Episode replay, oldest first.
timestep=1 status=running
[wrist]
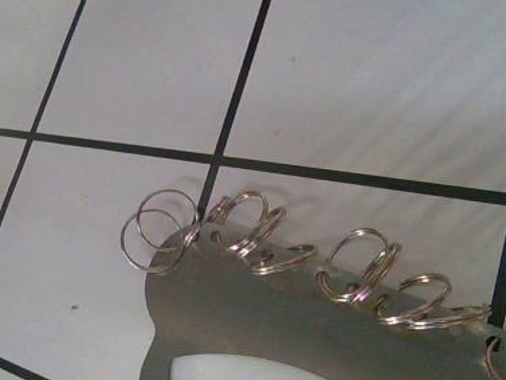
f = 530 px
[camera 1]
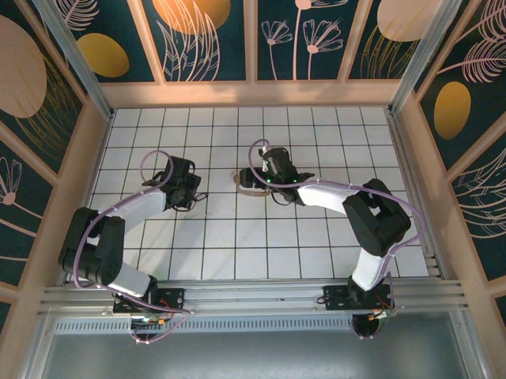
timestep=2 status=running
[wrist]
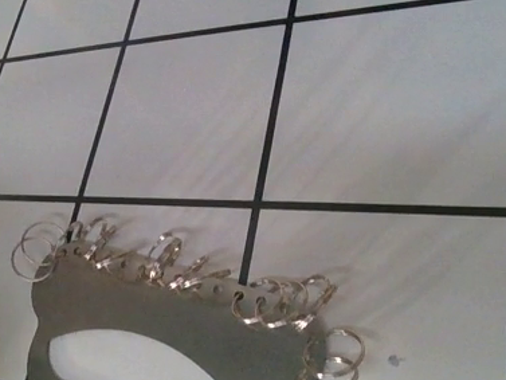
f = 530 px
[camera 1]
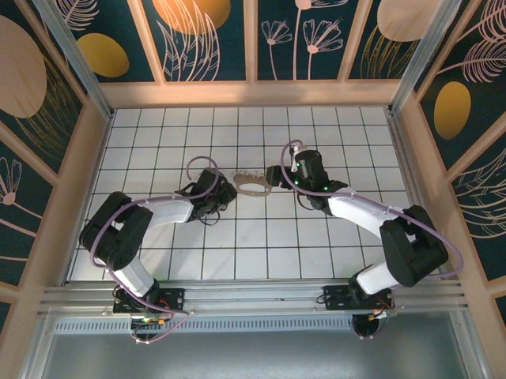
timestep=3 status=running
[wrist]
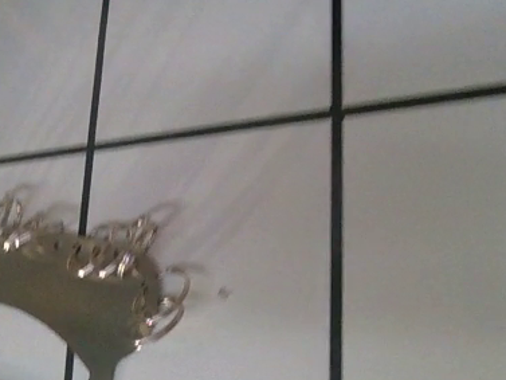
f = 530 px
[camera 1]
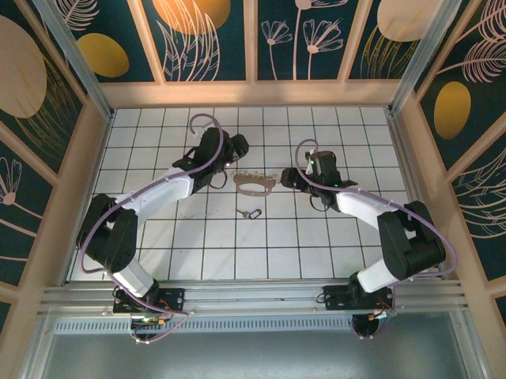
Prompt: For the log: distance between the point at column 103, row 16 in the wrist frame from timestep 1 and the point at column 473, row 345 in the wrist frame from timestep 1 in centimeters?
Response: 20.8

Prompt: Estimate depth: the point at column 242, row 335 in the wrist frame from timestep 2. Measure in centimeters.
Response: 21.3

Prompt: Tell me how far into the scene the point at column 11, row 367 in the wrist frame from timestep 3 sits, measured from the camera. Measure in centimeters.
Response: 19.9

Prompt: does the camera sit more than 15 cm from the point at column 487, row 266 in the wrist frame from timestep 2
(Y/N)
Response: Y

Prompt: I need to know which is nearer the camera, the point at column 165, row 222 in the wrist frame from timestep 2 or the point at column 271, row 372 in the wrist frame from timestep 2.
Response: point at column 271, row 372 in the wrist frame from timestep 2

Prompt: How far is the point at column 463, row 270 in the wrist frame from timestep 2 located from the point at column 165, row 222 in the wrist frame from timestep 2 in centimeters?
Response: 12.8

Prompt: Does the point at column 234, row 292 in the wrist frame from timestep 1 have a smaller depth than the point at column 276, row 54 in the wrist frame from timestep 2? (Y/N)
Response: Y

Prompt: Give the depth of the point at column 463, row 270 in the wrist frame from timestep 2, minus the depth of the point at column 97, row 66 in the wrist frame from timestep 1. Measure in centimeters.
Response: -4.3

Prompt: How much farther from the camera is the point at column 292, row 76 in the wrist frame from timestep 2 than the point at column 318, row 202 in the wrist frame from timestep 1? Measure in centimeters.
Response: 7.9

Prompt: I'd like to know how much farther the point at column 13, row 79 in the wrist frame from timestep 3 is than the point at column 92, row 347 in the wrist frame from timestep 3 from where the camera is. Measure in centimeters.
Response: 5.5

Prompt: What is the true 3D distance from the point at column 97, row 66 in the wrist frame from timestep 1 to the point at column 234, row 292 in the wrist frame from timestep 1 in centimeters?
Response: 12.9

